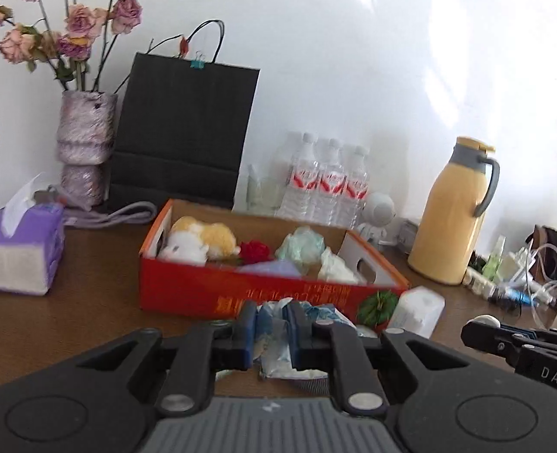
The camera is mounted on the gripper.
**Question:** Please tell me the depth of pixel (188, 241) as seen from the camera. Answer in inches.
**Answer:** Around 16.9 in.

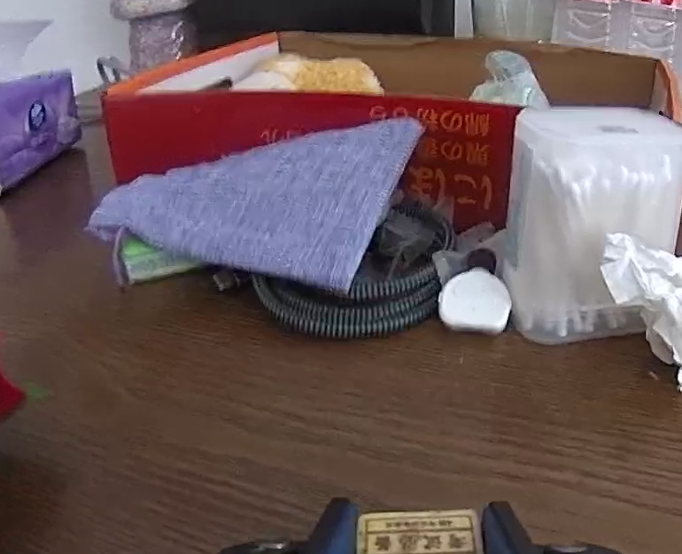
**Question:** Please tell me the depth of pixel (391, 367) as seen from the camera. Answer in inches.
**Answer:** Around 9.4 in.

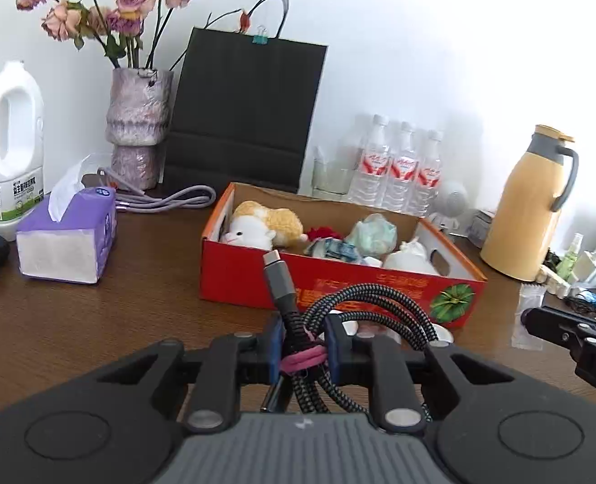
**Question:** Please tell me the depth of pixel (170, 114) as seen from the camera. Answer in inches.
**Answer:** Around 23.6 in.

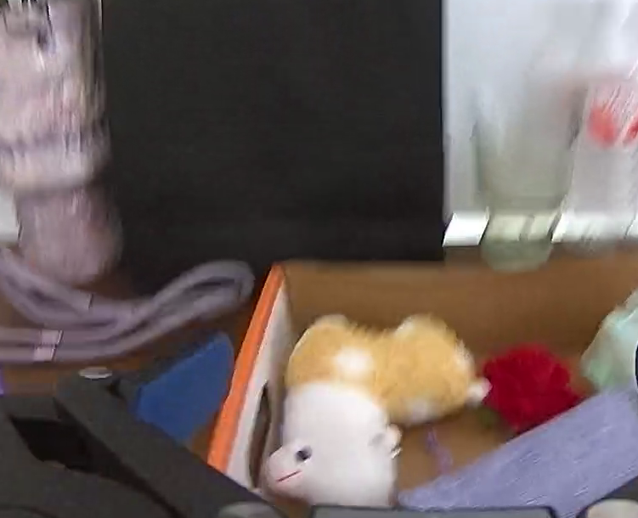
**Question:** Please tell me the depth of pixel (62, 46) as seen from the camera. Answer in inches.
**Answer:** Around 17.5 in.

